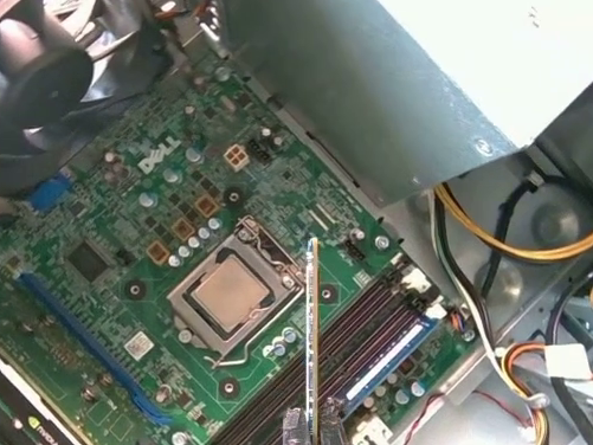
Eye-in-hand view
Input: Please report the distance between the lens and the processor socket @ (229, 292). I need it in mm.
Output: The processor socket @ (229, 292) is at a depth of 255 mm.
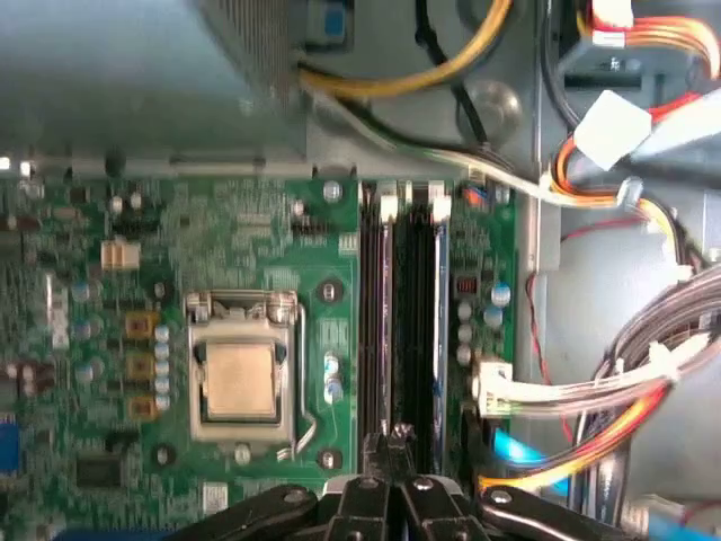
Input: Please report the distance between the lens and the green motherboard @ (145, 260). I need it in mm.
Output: The green motherboard @ (145, 260) is at a depth of 198 mm.
